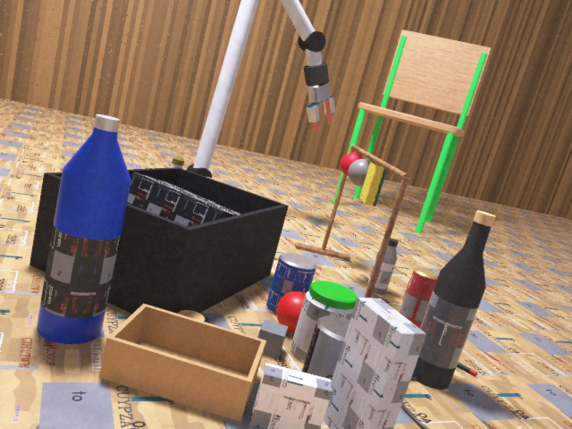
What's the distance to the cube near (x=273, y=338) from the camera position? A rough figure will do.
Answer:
roughly 80 centimeters
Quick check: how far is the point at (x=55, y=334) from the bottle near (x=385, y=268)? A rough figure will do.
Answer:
roughly 77 centimeters
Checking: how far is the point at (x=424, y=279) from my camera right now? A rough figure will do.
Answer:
roughly 101 centimeters
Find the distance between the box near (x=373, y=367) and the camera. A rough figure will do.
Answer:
roughly 61 centimeters
